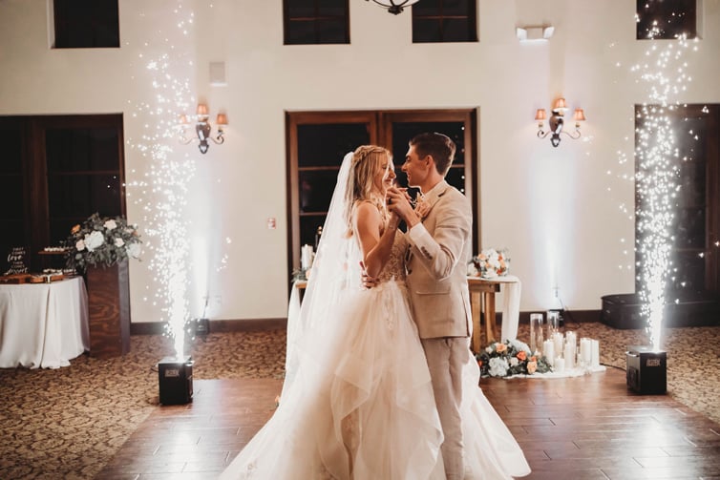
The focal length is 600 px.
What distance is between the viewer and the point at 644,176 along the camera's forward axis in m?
7.91

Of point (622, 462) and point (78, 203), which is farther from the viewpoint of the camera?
point (78, 203)

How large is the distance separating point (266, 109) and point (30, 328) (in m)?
3.70

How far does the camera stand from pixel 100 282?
638cm

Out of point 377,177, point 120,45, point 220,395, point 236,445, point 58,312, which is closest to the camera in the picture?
point 377,177

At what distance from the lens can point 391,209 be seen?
2559 millimetres

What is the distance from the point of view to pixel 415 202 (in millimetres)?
3264

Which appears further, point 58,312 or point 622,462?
point 58,312

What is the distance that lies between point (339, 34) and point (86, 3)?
3.33 meters

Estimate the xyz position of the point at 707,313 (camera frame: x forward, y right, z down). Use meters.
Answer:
(7.57, 4.39, 0.93)

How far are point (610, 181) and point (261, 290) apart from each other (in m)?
4.75

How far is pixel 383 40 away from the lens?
7.61 m

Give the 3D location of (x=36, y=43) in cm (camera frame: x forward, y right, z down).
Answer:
(752, -406, -247)

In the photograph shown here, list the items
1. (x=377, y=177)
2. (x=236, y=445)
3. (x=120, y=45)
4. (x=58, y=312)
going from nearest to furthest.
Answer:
1. (x=377, y=177)
2. (x=236, y=445)
3. (x=58, y=312)
4. (x=120, y=45)

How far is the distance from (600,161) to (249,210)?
458 centimetres

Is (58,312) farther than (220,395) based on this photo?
Yes

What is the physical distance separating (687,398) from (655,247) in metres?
3.83

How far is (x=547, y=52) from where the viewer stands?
302 inches

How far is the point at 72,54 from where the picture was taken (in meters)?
7.55

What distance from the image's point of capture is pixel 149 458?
3.67 metres

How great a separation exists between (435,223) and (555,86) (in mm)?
5720

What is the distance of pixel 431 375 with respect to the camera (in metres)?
2.80

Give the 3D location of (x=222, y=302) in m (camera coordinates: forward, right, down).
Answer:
(7.70, -1.76, 0.81)
